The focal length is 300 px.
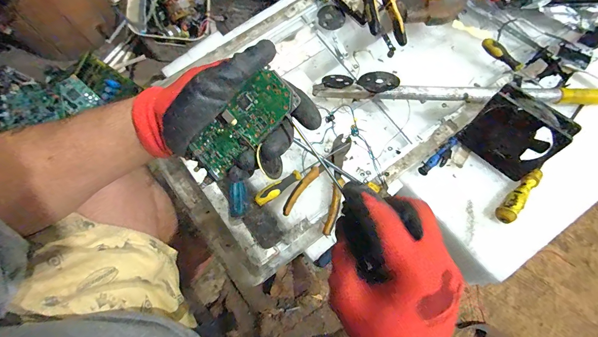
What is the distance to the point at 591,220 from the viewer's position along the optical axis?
32.29 inches

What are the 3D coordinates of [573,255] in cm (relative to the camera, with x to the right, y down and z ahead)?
(71.5, 22.6, 78.0)

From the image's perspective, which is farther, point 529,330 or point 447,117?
point 529,330

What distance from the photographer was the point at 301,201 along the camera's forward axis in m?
0.510

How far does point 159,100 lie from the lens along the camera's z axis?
0.877 ft

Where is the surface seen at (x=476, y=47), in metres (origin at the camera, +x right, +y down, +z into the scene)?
(0.353, -0.239, 0.596)

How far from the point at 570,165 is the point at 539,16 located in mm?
314

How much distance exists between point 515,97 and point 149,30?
840 millimetres

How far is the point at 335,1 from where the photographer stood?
0.603 m

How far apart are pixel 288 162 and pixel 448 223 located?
0.952ft

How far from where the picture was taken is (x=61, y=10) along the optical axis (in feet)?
2.512

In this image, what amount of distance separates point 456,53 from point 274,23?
1.237 ft

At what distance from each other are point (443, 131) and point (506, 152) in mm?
104

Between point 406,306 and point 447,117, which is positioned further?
point 447,117

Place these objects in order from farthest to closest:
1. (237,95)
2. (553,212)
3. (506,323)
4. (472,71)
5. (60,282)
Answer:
(506,323), (472,71), (553,212), (60,282), (237,95)

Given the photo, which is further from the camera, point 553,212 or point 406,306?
point 553,212

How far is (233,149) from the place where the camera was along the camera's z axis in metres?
0.278

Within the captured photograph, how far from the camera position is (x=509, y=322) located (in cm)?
71.1

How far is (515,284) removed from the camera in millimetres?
743

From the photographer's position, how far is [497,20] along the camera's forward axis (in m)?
0.598

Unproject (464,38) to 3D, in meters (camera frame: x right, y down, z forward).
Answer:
(0.335, -0.263, 0.606)

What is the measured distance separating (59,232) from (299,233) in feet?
1.031

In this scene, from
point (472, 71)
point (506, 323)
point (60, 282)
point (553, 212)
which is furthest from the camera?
point (506, 323)
